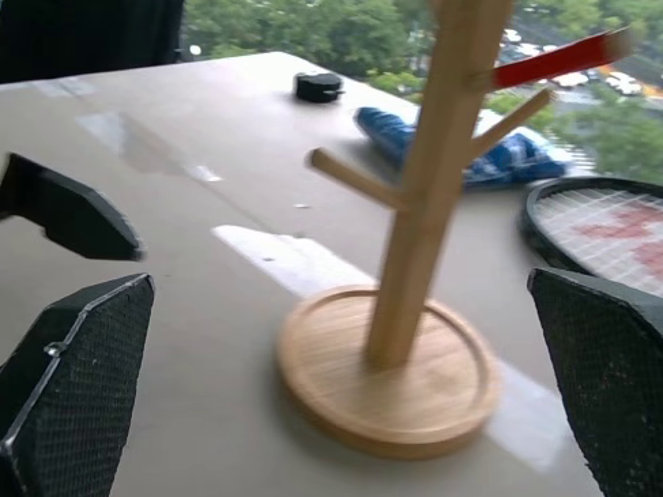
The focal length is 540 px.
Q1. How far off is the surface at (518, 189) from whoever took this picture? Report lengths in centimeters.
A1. approx. 54.9 cm

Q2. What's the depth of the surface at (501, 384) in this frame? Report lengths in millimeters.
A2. approx. 312 mm

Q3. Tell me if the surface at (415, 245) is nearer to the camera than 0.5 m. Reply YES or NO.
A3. YES

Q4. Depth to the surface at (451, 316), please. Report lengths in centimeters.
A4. approx. 33.8 cm

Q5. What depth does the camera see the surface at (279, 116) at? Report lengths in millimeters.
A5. approx. 656 mm

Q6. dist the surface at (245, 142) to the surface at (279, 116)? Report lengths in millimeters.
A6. approx. 100 mm

